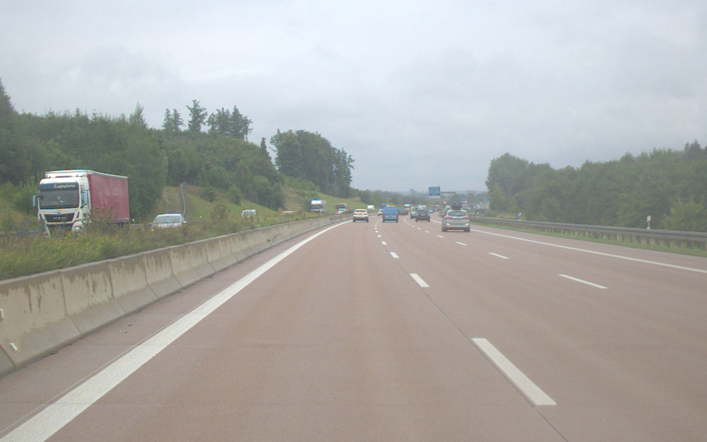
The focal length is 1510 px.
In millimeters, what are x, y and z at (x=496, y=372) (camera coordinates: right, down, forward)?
(1335, 1399, 14033)

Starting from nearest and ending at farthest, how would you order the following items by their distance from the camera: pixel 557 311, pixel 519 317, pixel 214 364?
pixel 214 364 < pixel 519 317 < pixel 557 311

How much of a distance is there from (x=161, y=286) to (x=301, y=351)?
337 inches

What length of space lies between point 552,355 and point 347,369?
2525 millimetres

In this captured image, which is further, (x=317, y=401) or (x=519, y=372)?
(x=519, y=372)

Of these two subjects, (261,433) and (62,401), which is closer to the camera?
(261,433)

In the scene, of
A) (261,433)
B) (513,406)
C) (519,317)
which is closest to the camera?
(261,433)

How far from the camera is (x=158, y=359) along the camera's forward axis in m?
15.1

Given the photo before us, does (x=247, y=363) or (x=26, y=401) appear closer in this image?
(x=26, y=401)

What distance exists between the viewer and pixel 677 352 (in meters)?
16.1

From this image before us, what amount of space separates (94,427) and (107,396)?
5.72 feet

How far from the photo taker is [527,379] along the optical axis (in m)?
13.5

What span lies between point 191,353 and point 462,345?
3.08 m

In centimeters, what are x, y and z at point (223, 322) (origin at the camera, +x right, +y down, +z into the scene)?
(-168, 131, 1957)

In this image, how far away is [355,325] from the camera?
768 inches

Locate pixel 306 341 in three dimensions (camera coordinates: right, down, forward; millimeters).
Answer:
(-545, 1374, 17311)

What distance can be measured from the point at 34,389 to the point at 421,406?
127 inches

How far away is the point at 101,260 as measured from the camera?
20131 millimetres

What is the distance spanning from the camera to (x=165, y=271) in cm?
2516

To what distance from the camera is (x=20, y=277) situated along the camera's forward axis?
1520cm

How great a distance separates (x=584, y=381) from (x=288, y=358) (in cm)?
325

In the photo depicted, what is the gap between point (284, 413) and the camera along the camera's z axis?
36.7ft

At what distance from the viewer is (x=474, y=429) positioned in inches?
413
